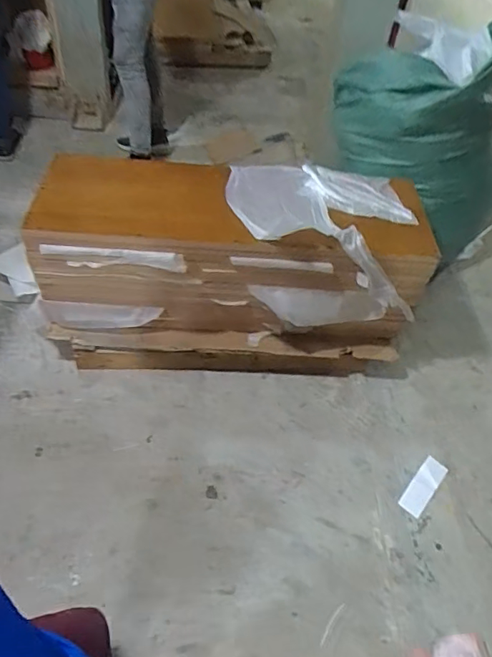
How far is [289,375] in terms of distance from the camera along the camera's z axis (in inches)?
69.13

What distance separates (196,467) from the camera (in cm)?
150.4

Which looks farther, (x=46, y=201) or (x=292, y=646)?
(x=46, y=201)

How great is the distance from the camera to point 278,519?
1.45m

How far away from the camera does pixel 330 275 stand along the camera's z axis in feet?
4.97

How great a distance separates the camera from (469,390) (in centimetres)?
181.5

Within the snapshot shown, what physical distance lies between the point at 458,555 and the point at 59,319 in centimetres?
137.4

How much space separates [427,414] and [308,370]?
429 mm

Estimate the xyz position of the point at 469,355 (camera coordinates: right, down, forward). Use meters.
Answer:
(0.890, 0.107, 2.031)

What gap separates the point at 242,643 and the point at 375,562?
408 millimetres

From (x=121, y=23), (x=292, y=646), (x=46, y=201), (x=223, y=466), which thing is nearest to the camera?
(x=292, y=646)

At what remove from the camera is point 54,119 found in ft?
7.53

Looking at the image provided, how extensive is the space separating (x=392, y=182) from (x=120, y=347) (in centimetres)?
101.9

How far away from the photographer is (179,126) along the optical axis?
2.58m

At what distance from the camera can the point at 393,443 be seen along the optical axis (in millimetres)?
1640

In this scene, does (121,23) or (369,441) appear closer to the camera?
(369,441)

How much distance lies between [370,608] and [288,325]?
0.82 meters

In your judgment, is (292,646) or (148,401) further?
(148,401)

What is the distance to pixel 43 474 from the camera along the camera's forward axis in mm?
1408

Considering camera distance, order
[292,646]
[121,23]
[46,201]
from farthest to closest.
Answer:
1. [121,23]
2. [46,201]
3. [292,646]

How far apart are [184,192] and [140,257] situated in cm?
25.2

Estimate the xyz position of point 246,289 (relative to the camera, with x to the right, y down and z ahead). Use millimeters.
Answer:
(1, -118, 1542)

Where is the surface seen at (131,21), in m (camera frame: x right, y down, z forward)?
(-0.395, -1.062, 1.764)
